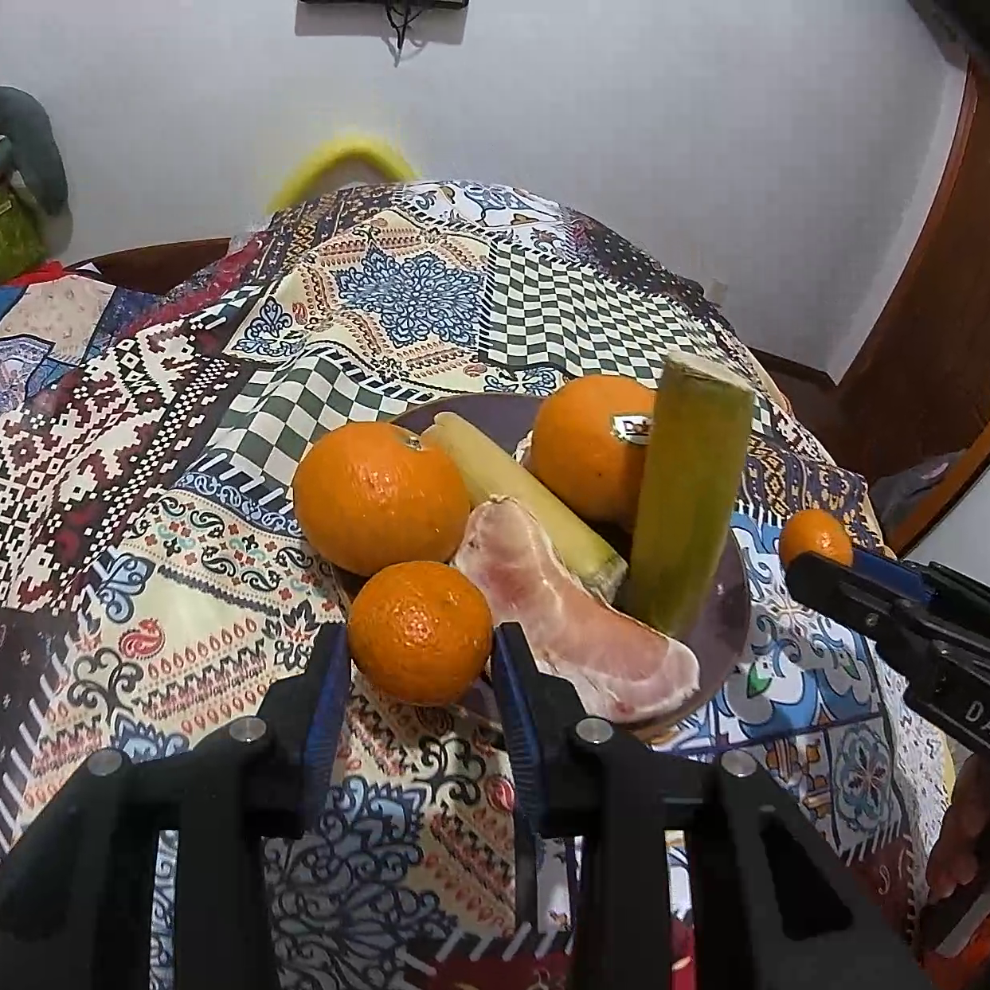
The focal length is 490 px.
I'm curious how wide the small mandarin is. About 3.5cm.
In three-dimensional space, how far apart are the patterned quilt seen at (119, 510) and the pale stalk seen at (525, 497)? About 17.1cm.
Work out which of the pale stalk and the peeled pomelo segment is closer to the camera. The peeled pomelo segment.
I want to know how far the brown plate seen at (728, 628) is from the small mandarin seen at (420, 631). About 15.0cm.
Compute the depth of the brown plate in camera coordinates. About 17.7cm.
